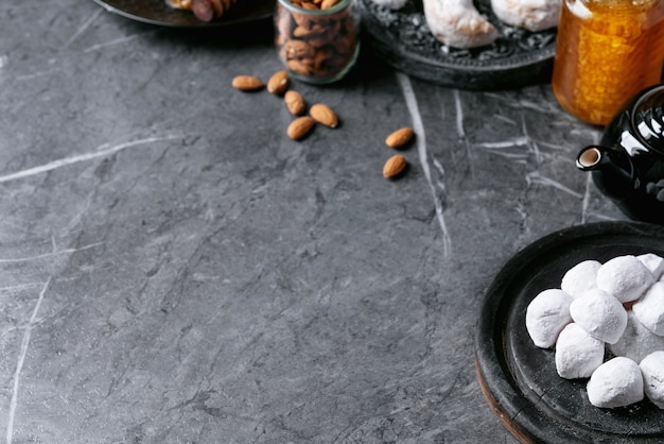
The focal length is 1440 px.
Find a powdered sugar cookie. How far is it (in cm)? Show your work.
Location: (547, 317)
Opposite edges: (537, 345), (558, 290)
Size in pixels = √((558 − 537)² + (345 − 290)²) = 59 px
Real size ≈ 3.9 cm
Distance from the camera = focal length × real size ÷ size in pixels = 1440 × 3.9 ÷ 59 = 95.2 cm
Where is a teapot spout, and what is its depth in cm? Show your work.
Location: (606, 161)
Opposite edges: (578, 154), (633, 170)
Size in pixels = √((633 − 578)² + (170 − 154)²) = 57 px
Real size ≈ 4.0 cm
Distance from the camera = focal length × real size ÷ size in pixels = 1440 × 4.0 ÷ 57 = 101.1 cm
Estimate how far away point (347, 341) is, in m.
1.004
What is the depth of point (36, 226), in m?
1.090
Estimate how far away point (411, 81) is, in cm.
117.8
